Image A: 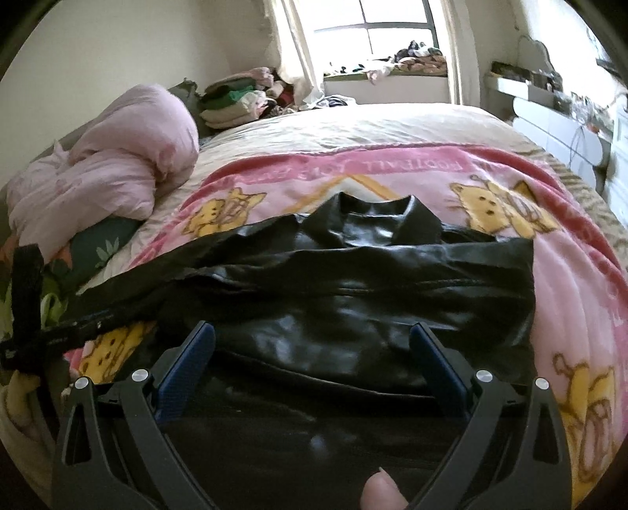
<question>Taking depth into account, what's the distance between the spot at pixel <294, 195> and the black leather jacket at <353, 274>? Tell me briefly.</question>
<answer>Roughly 29.3 cm in a straight line.</answer>
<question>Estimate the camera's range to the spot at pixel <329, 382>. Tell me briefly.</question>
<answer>Roughly 17.5 cm.</answer>
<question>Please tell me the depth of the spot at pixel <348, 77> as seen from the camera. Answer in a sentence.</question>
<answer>The depth is 207.3 cm.</answer>
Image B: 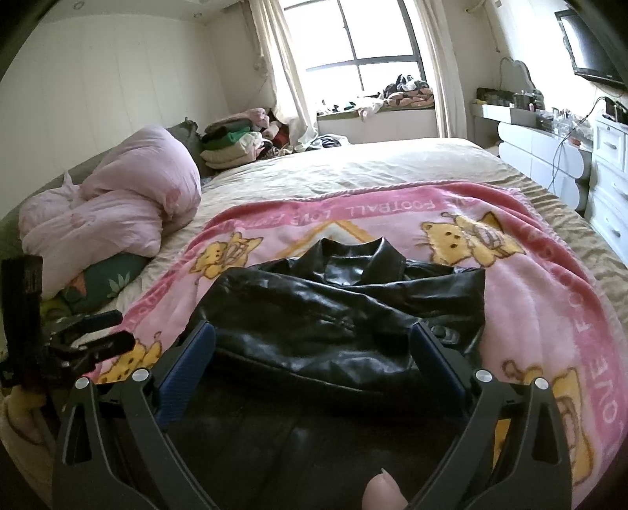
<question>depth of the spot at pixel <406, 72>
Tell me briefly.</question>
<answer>Approximately 226.7 cm.</answer>
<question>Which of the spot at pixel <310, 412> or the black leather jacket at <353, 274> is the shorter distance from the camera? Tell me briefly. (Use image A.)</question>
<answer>the spot at pixel <310, 412></answer>
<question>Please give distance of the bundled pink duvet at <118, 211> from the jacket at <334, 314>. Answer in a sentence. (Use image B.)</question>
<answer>My estimate is 73.9 cm.</answer>
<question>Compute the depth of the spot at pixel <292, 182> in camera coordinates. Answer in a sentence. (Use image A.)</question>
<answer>I'd estimate 53.3 cm.</answer>
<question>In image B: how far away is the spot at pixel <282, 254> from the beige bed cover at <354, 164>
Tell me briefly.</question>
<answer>Just about 73.2 cm.</answer>
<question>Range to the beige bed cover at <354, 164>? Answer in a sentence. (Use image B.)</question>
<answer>That's 106.1 cm.</answer>
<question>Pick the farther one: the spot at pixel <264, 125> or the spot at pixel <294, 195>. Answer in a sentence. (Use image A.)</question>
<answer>The spot at pixel <264, 125> is the farther one.</answer>
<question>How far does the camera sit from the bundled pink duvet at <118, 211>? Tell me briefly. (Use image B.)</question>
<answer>Approximately 57.7 cm.</answer>
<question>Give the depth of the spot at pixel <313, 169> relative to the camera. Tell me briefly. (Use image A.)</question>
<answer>Roughly 56.8 cm.</answer>
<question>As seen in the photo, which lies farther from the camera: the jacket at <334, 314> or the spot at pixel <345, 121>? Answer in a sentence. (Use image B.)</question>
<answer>The farther one is the spot at pixel <345, 121>.</answer>
